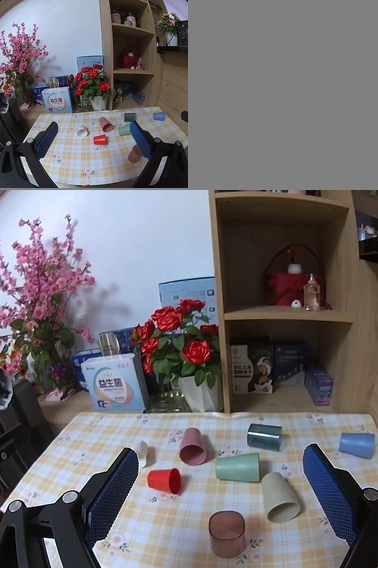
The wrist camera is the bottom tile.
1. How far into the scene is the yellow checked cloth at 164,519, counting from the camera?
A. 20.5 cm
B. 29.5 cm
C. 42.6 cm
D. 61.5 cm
C
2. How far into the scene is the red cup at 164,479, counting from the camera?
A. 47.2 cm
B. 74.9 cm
A
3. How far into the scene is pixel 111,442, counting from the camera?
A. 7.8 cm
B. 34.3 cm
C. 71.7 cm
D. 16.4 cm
C
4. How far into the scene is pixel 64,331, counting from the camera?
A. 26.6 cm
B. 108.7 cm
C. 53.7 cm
B
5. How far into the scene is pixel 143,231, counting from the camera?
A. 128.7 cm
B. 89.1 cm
B
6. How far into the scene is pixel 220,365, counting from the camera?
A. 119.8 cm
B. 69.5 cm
B
